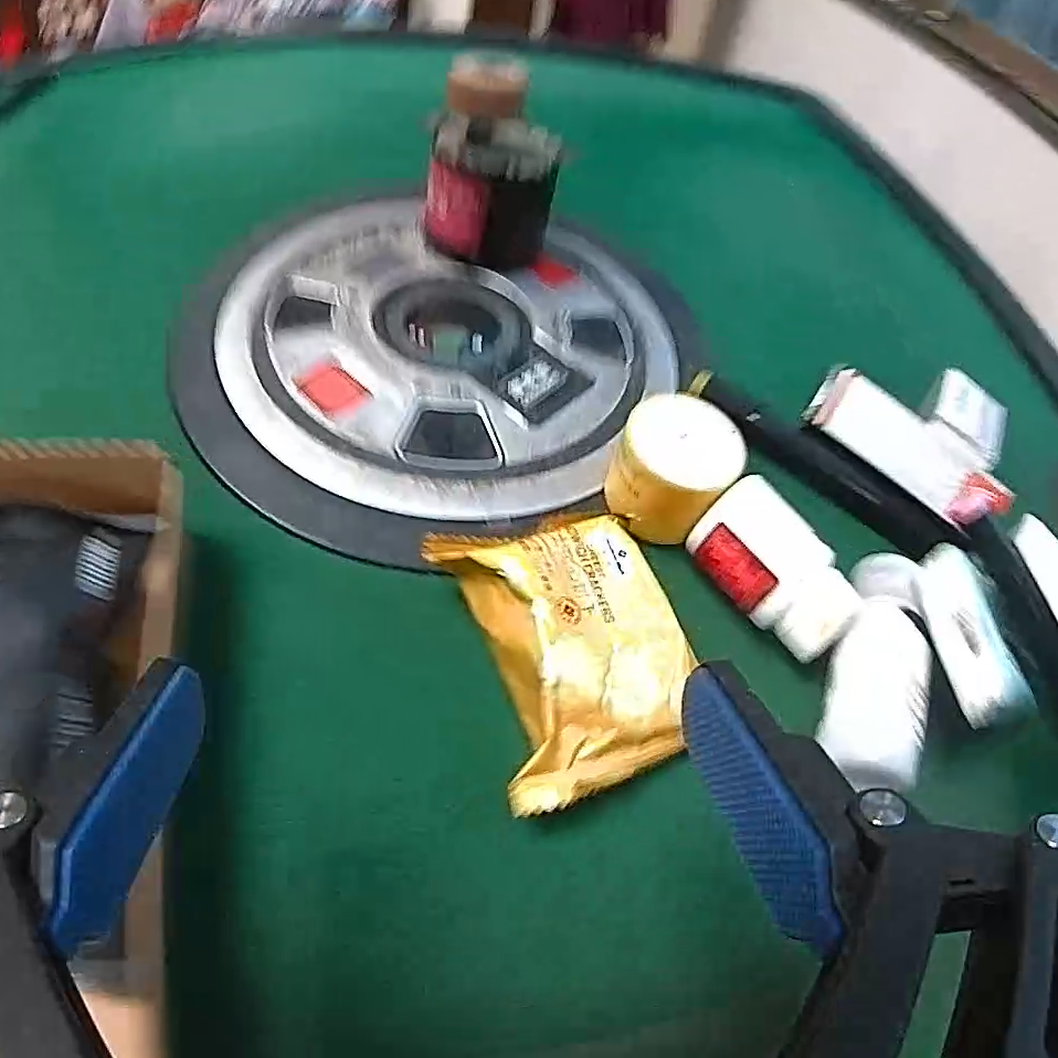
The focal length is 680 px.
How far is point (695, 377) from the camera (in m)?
0.272
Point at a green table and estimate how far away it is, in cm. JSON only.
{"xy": [337, 952], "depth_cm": 13.8}
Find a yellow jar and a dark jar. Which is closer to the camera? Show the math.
Yellow jar: at (674, 466), depth ≈ 19.7 cm
Dark jar: at (492, 179), depth ≈ 25.8 cm
Depths: 19.7 < 25.8
Answer: yellow jar
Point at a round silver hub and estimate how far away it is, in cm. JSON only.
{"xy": [447, 389], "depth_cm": 25.1}
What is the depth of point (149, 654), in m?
0.149
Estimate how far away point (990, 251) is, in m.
0.903
